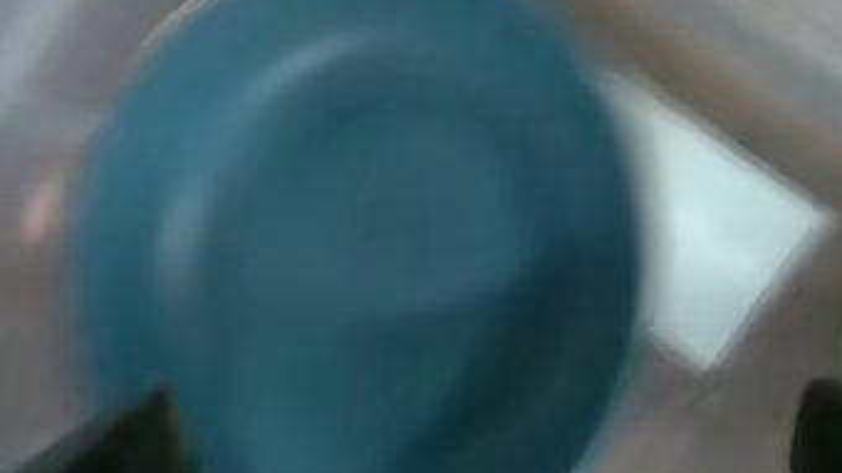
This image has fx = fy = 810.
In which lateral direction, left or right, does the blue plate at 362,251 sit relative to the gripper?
Should be left.

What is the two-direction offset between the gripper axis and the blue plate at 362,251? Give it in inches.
Go 2.0 in left and 4.0 in down.

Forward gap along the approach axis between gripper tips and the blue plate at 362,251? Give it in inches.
7.4 in forward.

